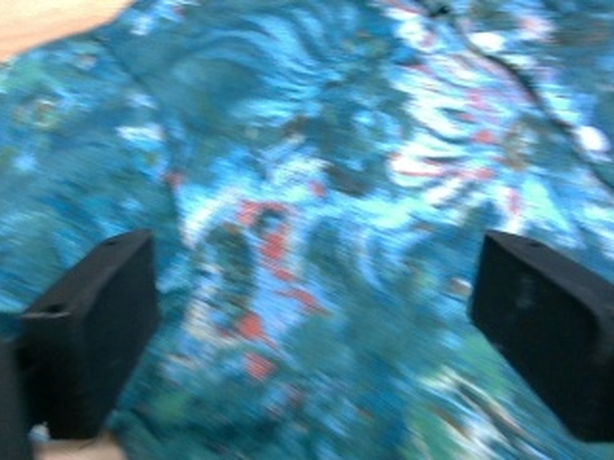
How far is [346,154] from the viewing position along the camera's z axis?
166 mm

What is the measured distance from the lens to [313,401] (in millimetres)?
120

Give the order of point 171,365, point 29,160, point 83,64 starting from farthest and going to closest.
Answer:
1. point 83,64
2. point 29,160
3. point 171,365

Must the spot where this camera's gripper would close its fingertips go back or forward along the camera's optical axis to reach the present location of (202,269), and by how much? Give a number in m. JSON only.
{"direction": "forward", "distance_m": 0.020}

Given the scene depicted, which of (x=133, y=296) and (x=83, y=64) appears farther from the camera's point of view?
(x=83, y=64)

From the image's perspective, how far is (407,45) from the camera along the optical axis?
20.9cm

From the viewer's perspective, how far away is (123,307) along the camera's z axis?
0.244 feet

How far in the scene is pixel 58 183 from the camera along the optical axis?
12.6cm

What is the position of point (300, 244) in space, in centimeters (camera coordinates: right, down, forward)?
(-0.3, 0.5, 14.6)

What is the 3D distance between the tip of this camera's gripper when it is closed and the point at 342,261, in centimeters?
3.3

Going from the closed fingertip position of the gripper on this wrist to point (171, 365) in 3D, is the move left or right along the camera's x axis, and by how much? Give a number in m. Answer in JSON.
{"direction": "left", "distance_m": 0.039}

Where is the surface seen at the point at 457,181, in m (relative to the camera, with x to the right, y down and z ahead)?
(0.060, -0.020, 0.171)

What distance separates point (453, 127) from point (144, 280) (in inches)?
5.85

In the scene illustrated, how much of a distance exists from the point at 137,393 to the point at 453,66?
0.193 meters

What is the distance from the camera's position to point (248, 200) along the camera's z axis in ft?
0.488

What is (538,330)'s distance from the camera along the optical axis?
79mm

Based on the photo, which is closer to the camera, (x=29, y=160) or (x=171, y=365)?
(x=171, y=365)

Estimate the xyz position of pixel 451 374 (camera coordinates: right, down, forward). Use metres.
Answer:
(0.044, 0.044, 0.131)

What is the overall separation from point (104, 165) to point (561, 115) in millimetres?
193

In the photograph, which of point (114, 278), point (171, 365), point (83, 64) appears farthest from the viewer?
point (83, 64)

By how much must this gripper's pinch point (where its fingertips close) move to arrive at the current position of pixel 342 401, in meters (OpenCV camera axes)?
(0.010, 0.042, 0.007)

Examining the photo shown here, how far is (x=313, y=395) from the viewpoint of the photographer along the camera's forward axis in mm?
120

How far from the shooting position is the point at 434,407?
12.5 cm

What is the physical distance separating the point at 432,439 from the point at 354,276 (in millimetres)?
53

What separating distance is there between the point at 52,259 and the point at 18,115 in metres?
0.078

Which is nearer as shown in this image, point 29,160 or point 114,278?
point 114,278

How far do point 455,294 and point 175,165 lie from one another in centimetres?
10.6
